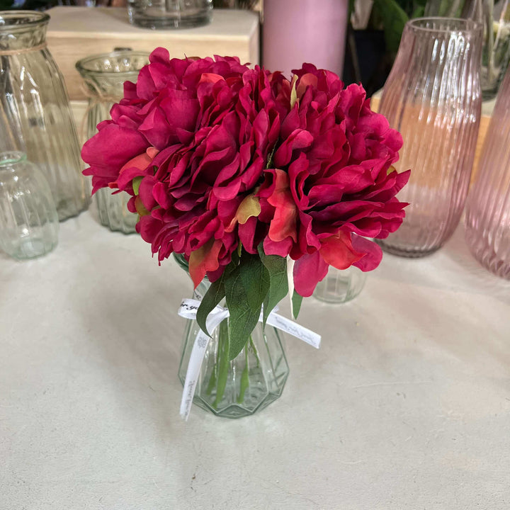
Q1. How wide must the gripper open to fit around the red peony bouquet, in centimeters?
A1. 23.7 cm

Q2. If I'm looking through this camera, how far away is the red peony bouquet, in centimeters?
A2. 57.8 cm

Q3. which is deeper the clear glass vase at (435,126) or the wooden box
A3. The wooden box

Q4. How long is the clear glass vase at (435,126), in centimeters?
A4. 25.5 cm

